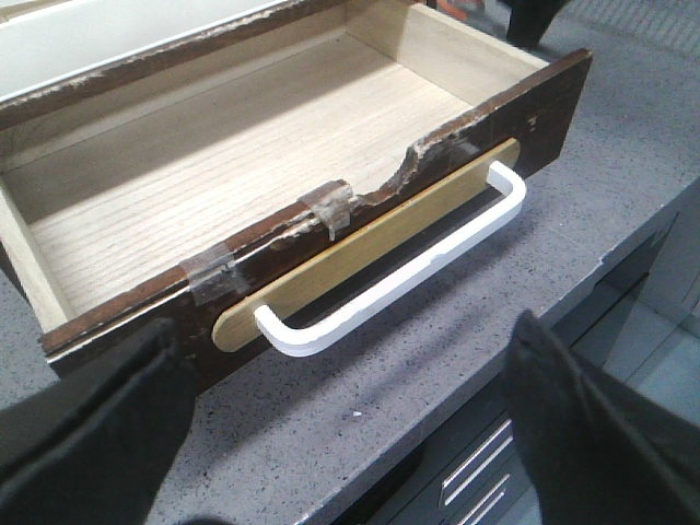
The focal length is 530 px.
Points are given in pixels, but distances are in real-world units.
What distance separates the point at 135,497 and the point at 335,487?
0.877 ft

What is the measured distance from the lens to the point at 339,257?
25.5 centimetres

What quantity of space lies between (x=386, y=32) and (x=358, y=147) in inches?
4.82

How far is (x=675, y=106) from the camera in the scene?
0.573 m

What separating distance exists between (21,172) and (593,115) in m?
0.532

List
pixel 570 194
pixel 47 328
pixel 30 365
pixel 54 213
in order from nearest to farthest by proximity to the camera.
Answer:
pixel 47 328 < pixel 54 213 < pixel 30 365 < pixel 570 194

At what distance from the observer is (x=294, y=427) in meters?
0.362

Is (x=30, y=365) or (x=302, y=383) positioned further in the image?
(x=30, y=365)

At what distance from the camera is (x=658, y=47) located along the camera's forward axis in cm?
65.9

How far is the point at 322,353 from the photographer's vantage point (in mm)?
399

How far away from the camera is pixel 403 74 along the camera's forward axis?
42.9 centimetres

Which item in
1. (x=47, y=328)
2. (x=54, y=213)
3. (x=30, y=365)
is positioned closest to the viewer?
(x=47, y=328)

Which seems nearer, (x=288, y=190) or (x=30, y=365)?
(x=288, y=190)

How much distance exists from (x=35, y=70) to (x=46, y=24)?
0.024 metres

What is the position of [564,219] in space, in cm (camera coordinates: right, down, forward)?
(18.8, -1.7, 47.3)

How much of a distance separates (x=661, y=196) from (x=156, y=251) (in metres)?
0.427

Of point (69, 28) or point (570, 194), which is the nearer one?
point (69, 28)

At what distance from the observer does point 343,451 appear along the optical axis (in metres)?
0.348

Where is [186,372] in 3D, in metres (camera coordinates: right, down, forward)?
(-0.032, 0.026, 0.105)

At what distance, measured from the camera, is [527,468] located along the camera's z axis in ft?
0.333

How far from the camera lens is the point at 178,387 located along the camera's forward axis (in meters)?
0.102

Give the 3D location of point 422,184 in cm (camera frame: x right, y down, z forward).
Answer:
(3.6, -2.7, 27.2)

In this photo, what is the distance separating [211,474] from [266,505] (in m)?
0.042
